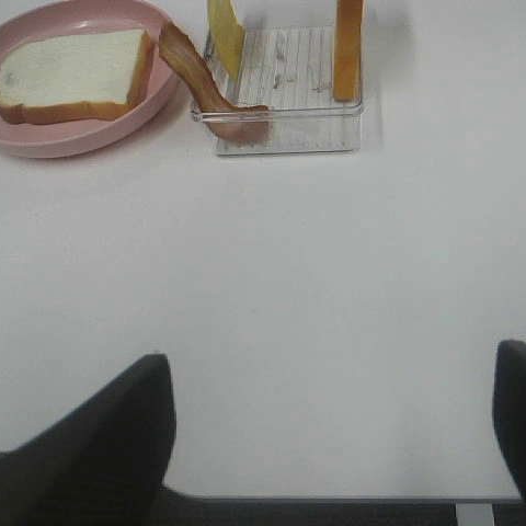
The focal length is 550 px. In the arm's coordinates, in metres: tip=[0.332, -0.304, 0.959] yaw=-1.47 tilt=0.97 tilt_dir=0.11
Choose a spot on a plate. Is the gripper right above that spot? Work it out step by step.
Plate: pixel (84, 126)
Spot straight below the gripper: (320, 525)
Offset right in the picture ≈ -0.199 m
Offset up in the picture ≈ 0.308 m
Picture right, in the arm's axes = (cos(yaw), sin(yaw)) = (cos(-1.47), sin(-1.47)) = (0.101, -0.995)
Picture up, in the arm's axes = (-sin(yaw), cos(yaw)) = (0.995, 0.101)
Move = offset right × picture right + offset up × picture up = -0.199 × (0.101, -0.995) + 0.308 × (0.995, 0.101) = (0.286, 0.229) m
Goal = tip + move = (0.332, -0.304) + (0.286, 0.229) = (0.618, -0.075) m
Length of the move = √(0.286² + 0.229²) = 0.366 m
Lined up (within 0.02 m)? 0.366 ≥ 0.02, so no
